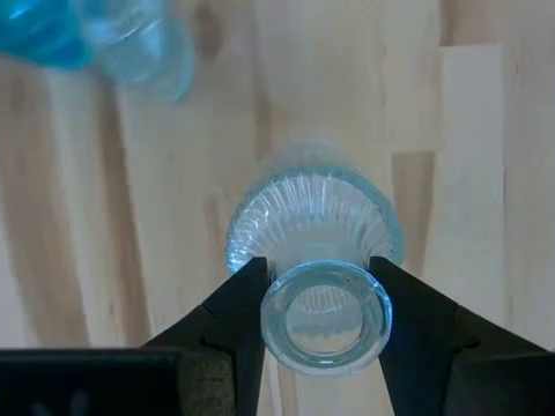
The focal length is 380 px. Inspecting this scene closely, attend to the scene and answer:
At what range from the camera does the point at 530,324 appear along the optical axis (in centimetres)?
27.8

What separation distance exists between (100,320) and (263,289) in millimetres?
226

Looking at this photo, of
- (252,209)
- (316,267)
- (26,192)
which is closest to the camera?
(316,267)

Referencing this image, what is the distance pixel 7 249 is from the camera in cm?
25.9

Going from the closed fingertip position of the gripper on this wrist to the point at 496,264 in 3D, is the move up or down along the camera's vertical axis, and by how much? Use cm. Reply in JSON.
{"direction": "down", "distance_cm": 2.2}

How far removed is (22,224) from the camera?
10.13 inches

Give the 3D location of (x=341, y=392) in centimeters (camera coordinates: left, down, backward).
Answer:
(-4.9, 14.0, -27.9)

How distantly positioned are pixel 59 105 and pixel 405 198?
24.2 cm

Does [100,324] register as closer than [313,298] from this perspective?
No

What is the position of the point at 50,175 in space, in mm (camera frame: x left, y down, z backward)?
(152, -22, -254)

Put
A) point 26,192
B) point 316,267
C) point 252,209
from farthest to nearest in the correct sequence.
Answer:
1. point 26,192
2. point 252,209
3. point 316,267

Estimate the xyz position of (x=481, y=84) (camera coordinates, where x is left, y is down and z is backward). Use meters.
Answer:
(-0.143, -0.086, -0.256)

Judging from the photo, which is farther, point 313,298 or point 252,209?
point 252,209

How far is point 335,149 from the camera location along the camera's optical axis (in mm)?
258

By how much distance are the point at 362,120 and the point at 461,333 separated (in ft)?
0.696

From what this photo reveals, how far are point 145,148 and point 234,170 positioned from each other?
0.061 meters

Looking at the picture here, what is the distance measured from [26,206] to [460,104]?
1.005ft

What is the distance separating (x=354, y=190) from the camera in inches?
4.54

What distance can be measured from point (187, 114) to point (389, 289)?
205 millimetres

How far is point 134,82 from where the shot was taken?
19.3cm

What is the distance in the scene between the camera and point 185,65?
0.728ft

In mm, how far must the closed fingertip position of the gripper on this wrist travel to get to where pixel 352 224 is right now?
17

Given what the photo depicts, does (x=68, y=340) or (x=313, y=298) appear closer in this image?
(x=313, y=298)

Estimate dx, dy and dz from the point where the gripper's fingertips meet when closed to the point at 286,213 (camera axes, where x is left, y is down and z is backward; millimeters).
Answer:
(11, -18, -5)

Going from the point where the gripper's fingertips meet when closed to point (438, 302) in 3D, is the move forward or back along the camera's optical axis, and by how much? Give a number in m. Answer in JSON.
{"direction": "back", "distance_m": 0.034}

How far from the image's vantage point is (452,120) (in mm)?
258

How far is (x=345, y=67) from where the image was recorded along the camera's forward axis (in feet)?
0.827
